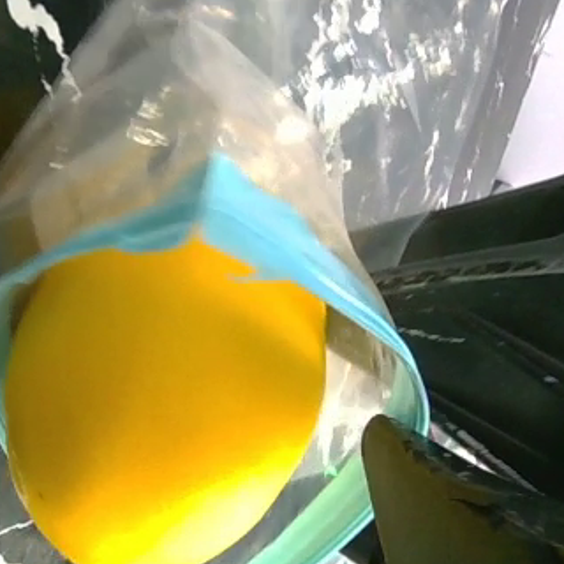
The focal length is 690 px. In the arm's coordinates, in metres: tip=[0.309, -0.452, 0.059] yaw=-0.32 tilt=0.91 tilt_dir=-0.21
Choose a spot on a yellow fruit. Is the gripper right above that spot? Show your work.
Yellow fruit: pixel (164, 374)
Spot straight below the gripper: (171, 425)
Error right in the image ≈ -0.008 m
Error up in the image ≈ 0.026 m
Image right, in the arm's axes = (cos(yaw), sin(yaw)) = (cos(-0.32), sin(-0.32)) = (0.949, -0.315)
Image up, in the arm's axes = (-sin(yaw), cos(yaw)) = (0.315, 0.949)
Move = error right × image right + error up × image up = -0.008 × (0.949, -0.315) + 0.026 × (0.315, 0.949) = (0.001, 0.027) m
New position = tip + move = (0.309, -0.452) + (0.001, 0.027) = (0.310, -0.425) m
Length of the move = √(0.001² + 0.027²) = 0.027 m
Lined up (within 0.02 m)? 0.027 ≥ 0.02, so no
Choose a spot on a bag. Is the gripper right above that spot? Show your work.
Bag: pixel (274, 90)
Spot straight below the gripper: (171, 425)
Error right in the image ≈ 0.094 m
Error up in the image ≈ 0.030 m
Image right, in the arm's axes = (cos(yaw), sin(yaw)) = (cos(-0.32), sin(-0.32)) = (0.949, -0.315)
Image up, in the arm's axes = (-sin(yaw), cos(yaw)) = (0.315, 0.949)
Move = error right × image right + error up × image up = 0.094 × (0.949, -0.315) + 0.030 × (0.315, 0.949) = (0.099, -0.001) m
New position = tip + move = (0.309, -0.452) + (0.099, -0.001) = (0.408, -0.453) m
Length of the move = √(0.099² + (-0.001)²) = 0.099 m
Lined up (within 0.02 m)? 0.099 ≥ 0.02, so no
